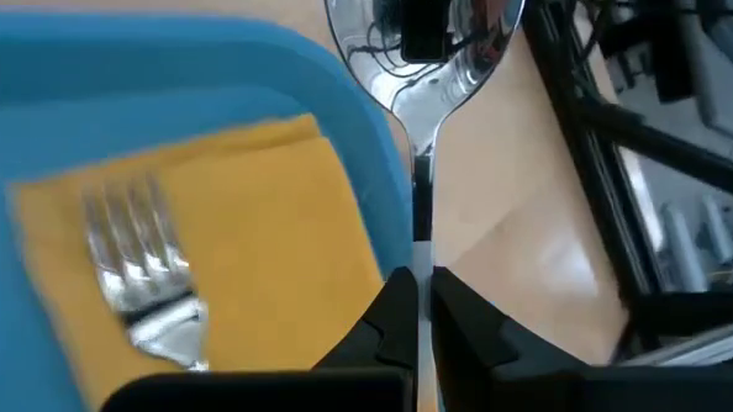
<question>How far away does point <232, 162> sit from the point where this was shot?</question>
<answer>6.0 in.</answer>
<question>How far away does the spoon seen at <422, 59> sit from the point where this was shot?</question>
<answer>3.7 in.</answer>
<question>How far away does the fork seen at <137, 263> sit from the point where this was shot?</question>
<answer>5.3 in.</answer>
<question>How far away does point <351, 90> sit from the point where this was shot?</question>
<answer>7.4 in.</answer>
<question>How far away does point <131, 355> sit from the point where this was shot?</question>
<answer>5.1 in.</answer>
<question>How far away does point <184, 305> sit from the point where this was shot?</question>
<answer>5.5 in.</answer>
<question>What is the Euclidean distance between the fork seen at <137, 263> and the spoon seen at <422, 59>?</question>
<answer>4.4 in.</answer>
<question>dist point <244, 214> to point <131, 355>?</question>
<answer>2.3 in.</answer>
